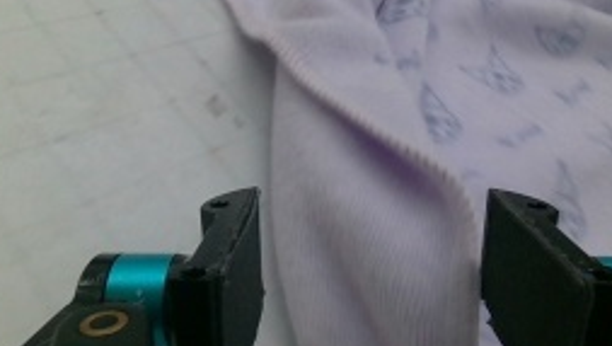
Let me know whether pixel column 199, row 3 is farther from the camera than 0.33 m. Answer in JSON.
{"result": false}
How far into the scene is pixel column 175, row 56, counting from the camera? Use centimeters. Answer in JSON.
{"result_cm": 18.4}
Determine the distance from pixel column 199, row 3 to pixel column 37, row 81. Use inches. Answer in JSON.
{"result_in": 2.8}
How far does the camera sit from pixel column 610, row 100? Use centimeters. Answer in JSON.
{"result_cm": 23.5}
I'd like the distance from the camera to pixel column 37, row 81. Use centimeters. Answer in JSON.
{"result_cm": 16.1}
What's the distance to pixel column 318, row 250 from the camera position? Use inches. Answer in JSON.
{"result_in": 4.9}
